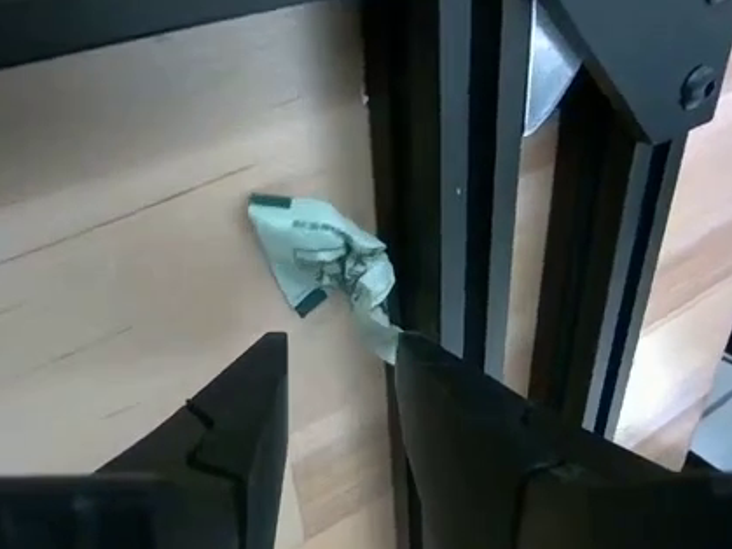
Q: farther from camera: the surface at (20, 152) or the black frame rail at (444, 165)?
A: The black frame rail at (444, 165)
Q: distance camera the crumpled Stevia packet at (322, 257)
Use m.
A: 0.110 meters
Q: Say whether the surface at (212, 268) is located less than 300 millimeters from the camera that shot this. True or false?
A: True
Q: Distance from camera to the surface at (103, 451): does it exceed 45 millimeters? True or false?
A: True
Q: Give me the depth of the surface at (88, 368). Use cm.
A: 9.9 centimeters
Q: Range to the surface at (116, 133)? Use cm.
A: 8.5 centimeters
